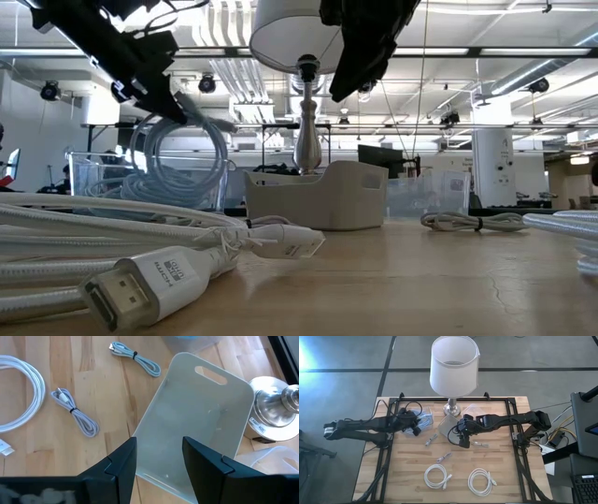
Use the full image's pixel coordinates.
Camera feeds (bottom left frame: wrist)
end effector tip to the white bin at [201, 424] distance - 0.203 m
